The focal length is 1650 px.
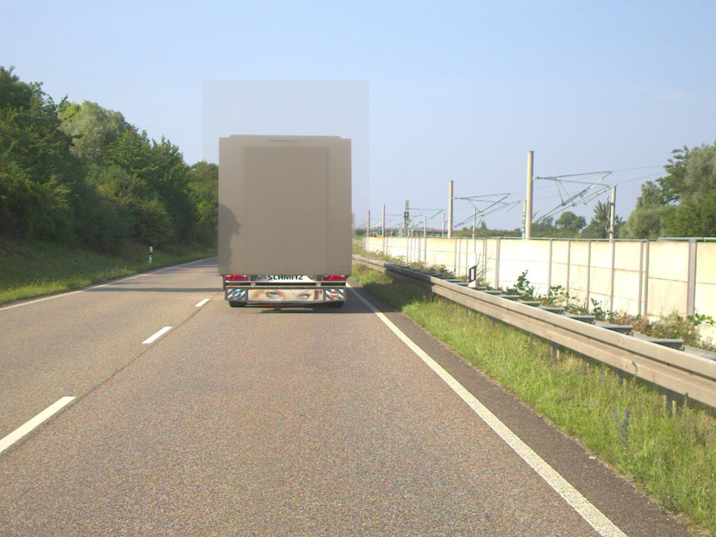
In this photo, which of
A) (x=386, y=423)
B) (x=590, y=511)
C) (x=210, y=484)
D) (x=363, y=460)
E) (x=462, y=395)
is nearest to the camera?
(x=590, y=511)

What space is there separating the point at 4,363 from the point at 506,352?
572cm

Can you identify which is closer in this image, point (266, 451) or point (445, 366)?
point (266, 451)

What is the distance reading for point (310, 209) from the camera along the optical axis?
30918 millimetres

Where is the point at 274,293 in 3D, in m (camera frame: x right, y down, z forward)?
(-1.56, 0.46, 30.95)

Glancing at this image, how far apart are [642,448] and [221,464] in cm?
272

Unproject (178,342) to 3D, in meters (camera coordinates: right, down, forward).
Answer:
(-2.47, 1.01, 22.72)

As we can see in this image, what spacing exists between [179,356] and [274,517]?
36.4 ft

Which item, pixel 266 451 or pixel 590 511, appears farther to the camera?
pixel 266 451

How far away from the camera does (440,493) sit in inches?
381

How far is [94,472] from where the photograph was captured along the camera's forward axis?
34.3 feet

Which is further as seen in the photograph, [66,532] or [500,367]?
[500,367]

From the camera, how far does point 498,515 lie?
9066 millimetres

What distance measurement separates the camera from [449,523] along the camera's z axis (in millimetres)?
8852

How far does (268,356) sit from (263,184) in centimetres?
1107

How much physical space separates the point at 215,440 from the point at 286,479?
201 cm

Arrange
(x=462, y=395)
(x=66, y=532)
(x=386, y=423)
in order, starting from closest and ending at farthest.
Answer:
1. (x=66, y=532)
2. (x=386, y=423)
3. (x=462, y=395)

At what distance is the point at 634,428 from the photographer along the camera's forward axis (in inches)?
473

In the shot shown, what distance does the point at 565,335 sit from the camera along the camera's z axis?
17367 millimetres

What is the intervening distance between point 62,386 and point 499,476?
676 cm

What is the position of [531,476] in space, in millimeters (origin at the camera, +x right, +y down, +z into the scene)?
(1098, 1308, 10472)

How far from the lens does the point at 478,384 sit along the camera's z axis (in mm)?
16699

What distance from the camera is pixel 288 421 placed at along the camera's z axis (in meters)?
13.4
